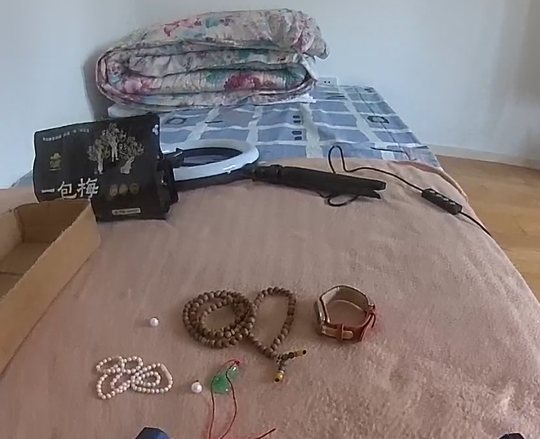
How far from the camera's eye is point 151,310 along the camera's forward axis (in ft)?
1.31

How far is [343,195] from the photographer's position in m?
0.63

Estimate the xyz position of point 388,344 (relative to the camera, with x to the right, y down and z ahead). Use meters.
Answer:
(0.106, 0.111, 0.341)

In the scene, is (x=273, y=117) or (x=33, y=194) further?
(x=273, y=117)

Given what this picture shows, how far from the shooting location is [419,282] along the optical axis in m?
0.42

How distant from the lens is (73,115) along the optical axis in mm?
1194

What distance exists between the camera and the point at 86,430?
0.27 meters

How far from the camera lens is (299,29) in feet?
3.84

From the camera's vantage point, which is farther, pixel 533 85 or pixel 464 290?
pixel 533 85

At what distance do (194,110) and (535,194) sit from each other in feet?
4.59

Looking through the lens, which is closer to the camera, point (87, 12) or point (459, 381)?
point (459, 381)

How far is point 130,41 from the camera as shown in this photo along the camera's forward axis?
3.906 ft

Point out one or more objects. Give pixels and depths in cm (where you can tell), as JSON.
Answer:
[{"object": "pearl strand", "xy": [132, 375]}, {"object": "brown-strap watch", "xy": [346, 313], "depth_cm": 37.8}]

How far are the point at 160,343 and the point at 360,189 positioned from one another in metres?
0.39

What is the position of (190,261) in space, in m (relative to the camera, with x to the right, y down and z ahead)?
(-0.096, 0.047, 0.479)

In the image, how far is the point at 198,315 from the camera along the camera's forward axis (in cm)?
38.6

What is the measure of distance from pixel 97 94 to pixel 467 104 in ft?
5.12

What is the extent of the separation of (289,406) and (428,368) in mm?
127
